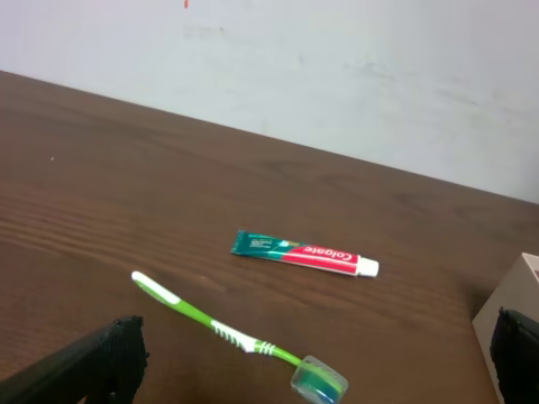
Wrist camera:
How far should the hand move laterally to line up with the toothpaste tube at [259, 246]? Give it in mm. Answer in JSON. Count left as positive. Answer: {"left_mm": 51}
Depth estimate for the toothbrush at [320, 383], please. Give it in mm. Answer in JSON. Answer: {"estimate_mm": 252}
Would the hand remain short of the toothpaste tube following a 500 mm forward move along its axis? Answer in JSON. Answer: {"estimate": false}
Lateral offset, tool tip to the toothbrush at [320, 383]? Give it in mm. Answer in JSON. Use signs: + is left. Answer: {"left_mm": -7}
